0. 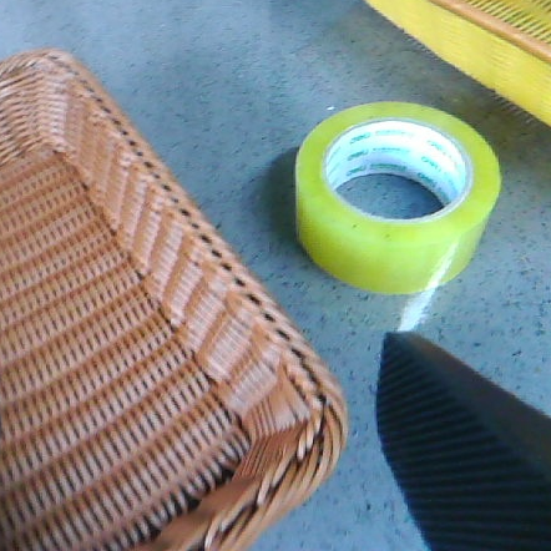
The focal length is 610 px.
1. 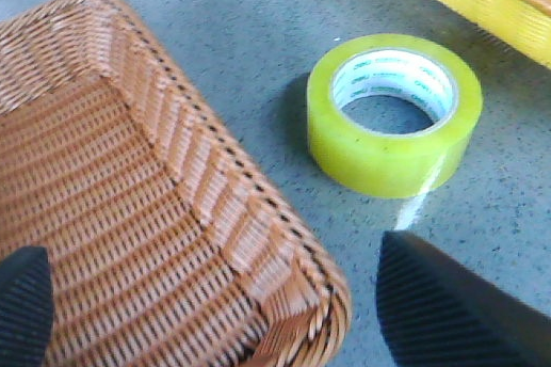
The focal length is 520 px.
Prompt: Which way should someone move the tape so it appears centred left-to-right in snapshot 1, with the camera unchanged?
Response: Left.

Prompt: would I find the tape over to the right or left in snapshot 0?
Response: Right.

